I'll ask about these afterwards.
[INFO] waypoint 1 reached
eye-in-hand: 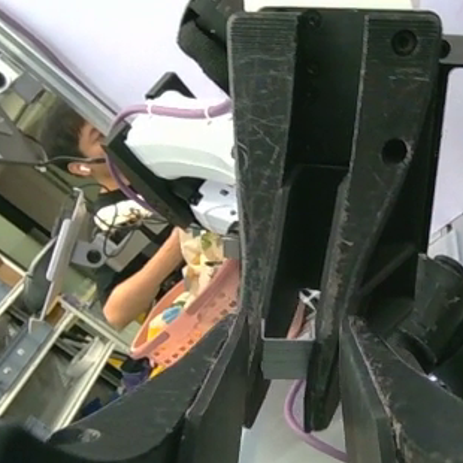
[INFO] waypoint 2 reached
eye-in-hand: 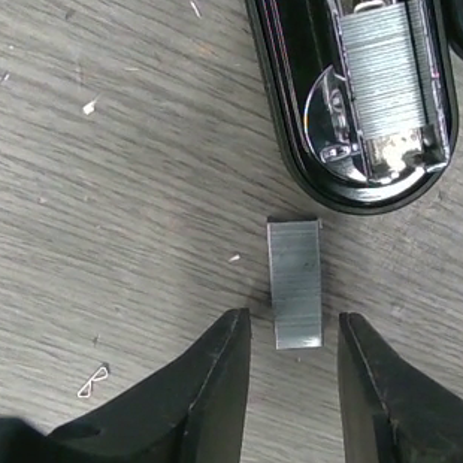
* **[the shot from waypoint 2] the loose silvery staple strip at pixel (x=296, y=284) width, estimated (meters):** 0.013
